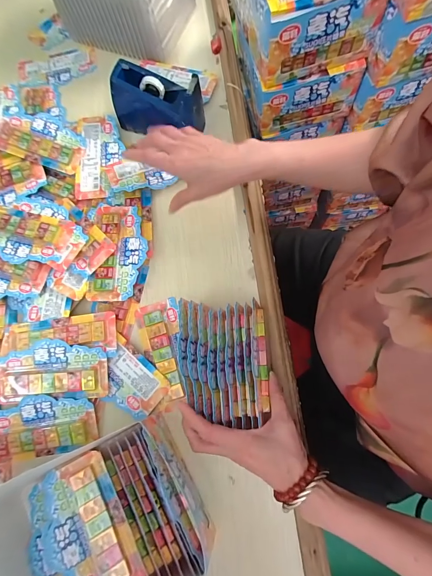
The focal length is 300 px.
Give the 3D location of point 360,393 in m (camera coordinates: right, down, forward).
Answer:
(0.120, 0.088, 0.249)

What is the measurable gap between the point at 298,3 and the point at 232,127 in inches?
7.20

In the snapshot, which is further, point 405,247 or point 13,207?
point 13,207

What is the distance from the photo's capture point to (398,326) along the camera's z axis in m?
0.229

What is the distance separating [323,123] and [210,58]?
235mm

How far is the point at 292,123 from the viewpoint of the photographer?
1.675 ft

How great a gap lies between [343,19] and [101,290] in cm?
45.9

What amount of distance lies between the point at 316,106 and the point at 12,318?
567mm

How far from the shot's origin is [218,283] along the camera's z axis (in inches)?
17.22

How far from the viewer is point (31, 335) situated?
398 millimetres

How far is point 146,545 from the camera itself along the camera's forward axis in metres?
0.315

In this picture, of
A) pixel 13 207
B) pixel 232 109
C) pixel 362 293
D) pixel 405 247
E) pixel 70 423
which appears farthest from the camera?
pixel 232 109

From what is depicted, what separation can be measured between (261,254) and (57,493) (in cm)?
38.4

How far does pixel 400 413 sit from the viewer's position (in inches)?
8.61

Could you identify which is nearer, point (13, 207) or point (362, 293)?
point (362, 293)

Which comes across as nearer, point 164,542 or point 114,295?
point 164,542

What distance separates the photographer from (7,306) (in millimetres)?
432

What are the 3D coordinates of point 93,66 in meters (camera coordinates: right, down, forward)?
(-0.226, -0.410, 0.561)

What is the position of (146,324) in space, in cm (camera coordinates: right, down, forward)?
(-9.6, 5.1, 41.5)

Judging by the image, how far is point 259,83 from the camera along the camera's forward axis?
0.453 meters

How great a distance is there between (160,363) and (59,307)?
0.164 meters

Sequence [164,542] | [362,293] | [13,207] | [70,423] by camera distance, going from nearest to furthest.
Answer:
1. [362,293]
2. [164,542]
3. [70,423]
4. [13,207]

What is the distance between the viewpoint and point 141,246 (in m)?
0.434
